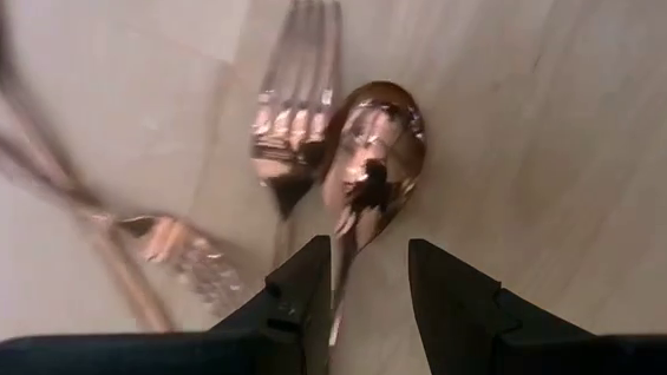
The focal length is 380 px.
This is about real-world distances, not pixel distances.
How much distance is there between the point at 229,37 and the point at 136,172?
65 millimetres

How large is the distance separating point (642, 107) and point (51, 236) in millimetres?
232

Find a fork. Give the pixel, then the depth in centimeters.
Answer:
[299,109], 13.7 centimeters

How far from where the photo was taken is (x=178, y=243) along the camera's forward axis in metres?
0.16

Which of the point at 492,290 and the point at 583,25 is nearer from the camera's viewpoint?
the point at 492,290

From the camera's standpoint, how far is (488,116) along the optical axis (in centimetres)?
13.2

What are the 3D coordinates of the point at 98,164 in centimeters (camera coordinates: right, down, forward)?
(-9.4, -0.9, 15.4)

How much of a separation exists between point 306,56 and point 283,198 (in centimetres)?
5.2

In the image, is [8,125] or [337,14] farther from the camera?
[8,125]

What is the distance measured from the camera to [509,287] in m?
0.14

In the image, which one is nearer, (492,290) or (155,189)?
(492,290)

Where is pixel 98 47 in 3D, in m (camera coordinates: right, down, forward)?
(-0.088, -0.052, 0.143)

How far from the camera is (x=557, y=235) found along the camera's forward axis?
0.14 metres

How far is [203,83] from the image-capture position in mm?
142

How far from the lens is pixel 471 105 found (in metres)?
0.13

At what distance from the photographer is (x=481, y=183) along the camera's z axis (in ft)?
0.45

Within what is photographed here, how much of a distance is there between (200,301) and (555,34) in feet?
0.55

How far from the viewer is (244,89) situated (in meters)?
0.14

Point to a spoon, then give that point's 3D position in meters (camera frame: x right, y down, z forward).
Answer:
(372, 156), at (0.013, -0.011, 0.130)
